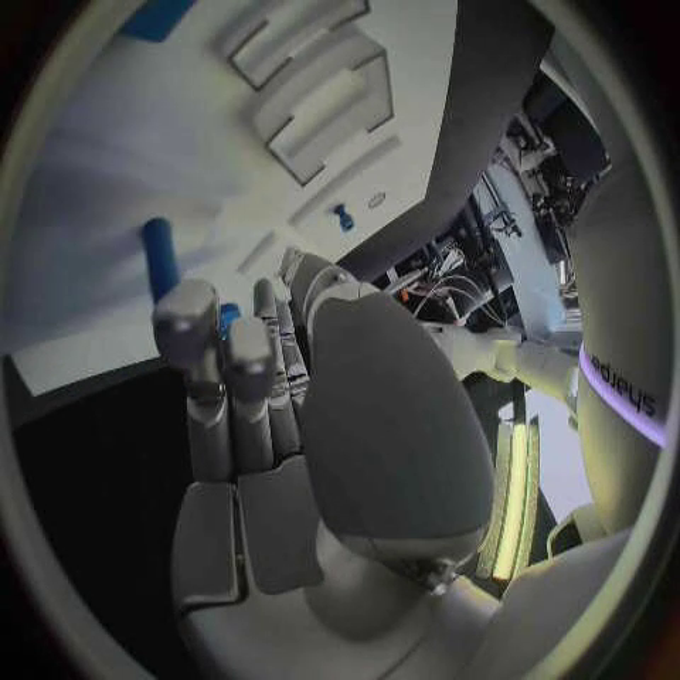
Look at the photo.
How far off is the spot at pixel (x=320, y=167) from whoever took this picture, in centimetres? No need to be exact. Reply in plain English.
The distance between the lens and the spot at pixel (x=320, y=167) is 10 cm.
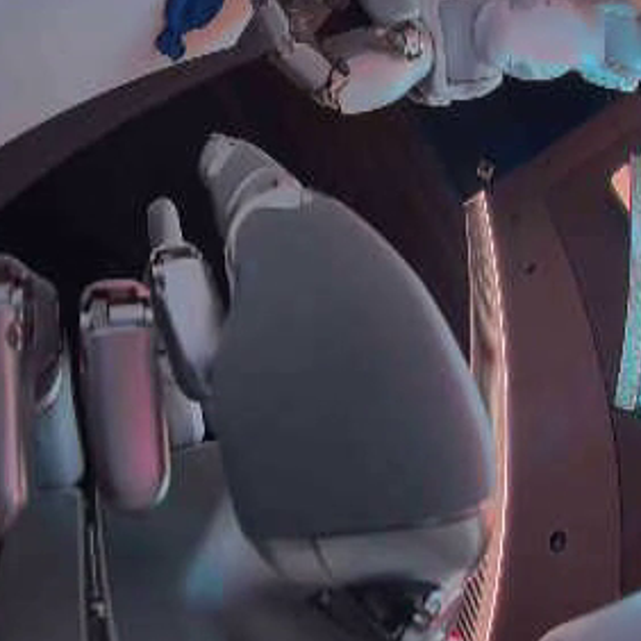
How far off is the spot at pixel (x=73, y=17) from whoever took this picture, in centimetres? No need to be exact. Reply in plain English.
The distance between the lens and the spot at pixel (x=73, y=17) is 10 cm.
